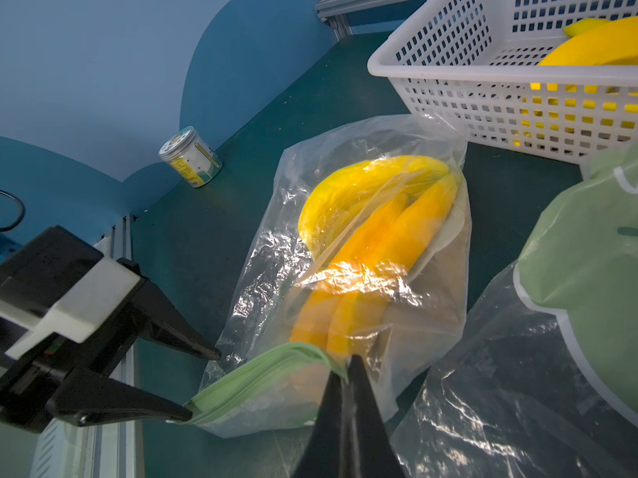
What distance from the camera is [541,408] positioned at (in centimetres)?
14.6

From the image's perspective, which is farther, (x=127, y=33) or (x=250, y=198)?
(x=127, y=33)

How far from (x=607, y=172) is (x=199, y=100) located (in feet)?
2.37

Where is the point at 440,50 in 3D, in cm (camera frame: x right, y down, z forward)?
(15.6, -22.5, 32.2)

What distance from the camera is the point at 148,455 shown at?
0.28 metres

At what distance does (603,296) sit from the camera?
0.440 ft

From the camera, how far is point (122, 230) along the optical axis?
637 mm

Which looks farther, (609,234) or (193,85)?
(193,85)

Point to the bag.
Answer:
(374, 256)

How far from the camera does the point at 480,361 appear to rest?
6.73 inches

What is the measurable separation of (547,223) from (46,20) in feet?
2.60

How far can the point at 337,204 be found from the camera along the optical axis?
0.749 feet

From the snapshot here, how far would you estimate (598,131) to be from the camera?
0.18 metres

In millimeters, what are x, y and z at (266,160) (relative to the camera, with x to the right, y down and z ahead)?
(-100, -143, 524)

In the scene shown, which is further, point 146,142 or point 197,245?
point 146,142

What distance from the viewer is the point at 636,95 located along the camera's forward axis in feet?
0.47

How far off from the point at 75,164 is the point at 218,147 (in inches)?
11.07

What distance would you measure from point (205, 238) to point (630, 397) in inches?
19.10
